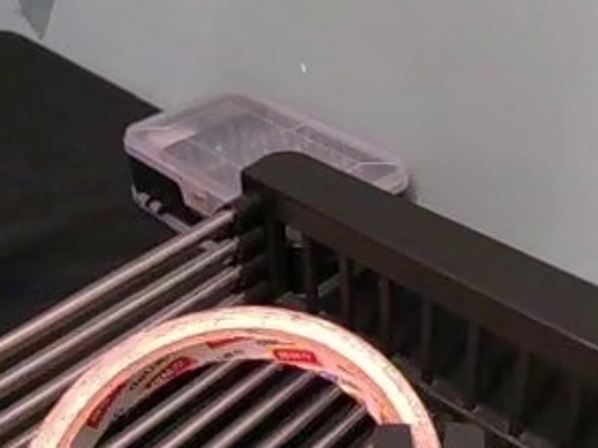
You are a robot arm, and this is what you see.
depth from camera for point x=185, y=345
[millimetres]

196

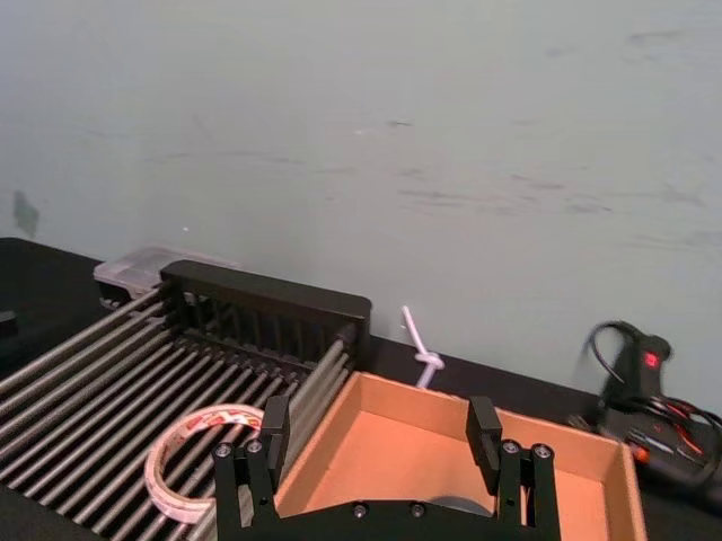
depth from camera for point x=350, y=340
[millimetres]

348

